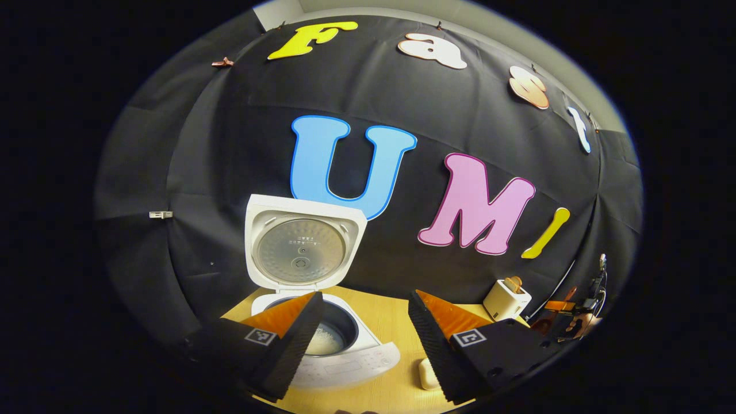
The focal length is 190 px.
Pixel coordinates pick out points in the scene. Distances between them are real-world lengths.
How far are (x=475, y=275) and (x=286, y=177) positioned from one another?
0.748 metres

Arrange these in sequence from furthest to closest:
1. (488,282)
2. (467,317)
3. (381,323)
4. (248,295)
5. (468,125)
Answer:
(248,295), (488,282), (381,323), (468,125), (467,317)

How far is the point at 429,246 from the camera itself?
0.534 m

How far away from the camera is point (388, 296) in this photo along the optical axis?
63.8 cm

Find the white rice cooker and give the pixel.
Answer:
(339, 359)

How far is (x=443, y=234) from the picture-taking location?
51.3 centimetres

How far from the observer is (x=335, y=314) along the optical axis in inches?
14.57

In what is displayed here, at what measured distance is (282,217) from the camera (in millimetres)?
301

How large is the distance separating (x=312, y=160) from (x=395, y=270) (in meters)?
0.466

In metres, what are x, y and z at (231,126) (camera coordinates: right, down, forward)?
(-0.461, -0.327, 0.435)

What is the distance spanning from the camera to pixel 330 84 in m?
0.396

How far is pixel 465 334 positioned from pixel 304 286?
1.369 feet

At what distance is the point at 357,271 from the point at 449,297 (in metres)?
0.407

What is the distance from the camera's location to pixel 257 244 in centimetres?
29.7

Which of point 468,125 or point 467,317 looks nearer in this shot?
point 467,317

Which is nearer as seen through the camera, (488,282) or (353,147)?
(353,147)

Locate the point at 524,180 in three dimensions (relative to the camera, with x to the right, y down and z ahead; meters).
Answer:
(0.498, -0.111, 0.419)

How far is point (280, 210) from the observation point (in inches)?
11.23
